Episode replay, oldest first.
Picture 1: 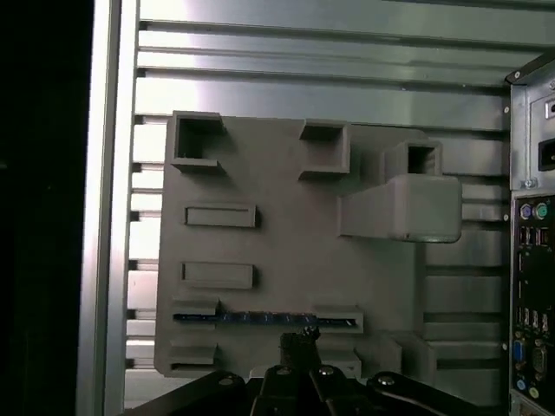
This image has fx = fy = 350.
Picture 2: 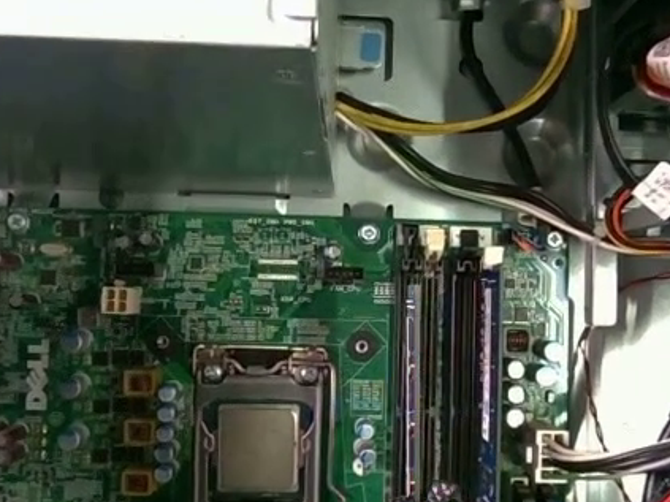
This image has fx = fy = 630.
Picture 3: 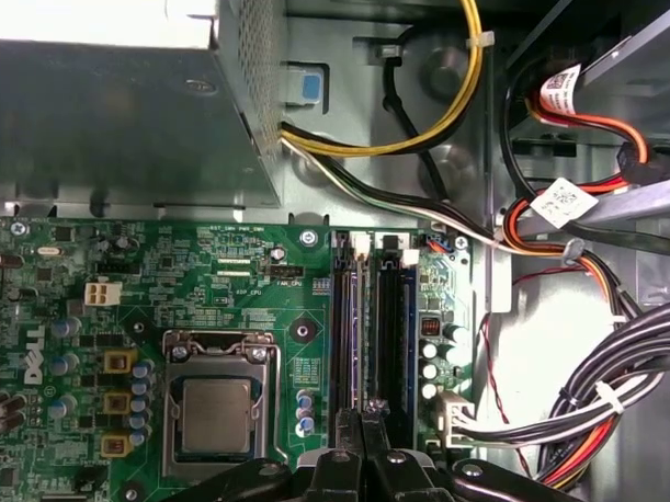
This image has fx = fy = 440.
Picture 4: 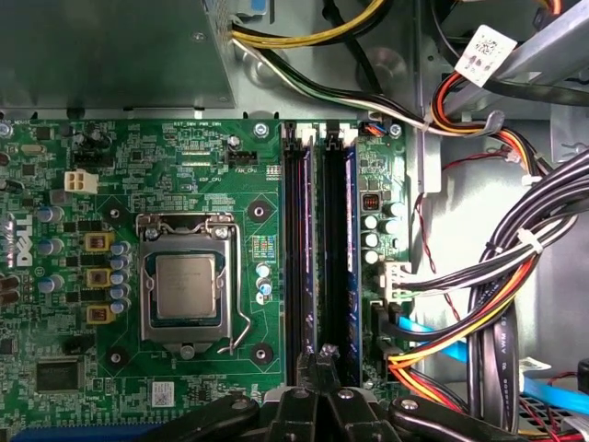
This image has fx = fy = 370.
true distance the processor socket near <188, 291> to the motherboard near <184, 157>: 70 mm
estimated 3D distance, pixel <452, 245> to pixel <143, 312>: 176 mm
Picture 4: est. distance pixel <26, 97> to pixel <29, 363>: 135 mm
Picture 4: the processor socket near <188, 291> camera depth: 186 mm
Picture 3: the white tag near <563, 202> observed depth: 138 mm
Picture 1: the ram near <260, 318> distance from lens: 260 mm
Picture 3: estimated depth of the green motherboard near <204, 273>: 202 mm
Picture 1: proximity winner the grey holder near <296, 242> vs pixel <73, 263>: the grey holder near <296, 242>
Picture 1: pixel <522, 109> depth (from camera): 289 mm
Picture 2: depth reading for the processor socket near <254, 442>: 232 mm
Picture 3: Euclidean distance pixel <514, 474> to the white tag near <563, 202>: 85 mm
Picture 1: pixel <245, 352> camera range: 275 mm
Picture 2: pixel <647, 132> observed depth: 250 mm
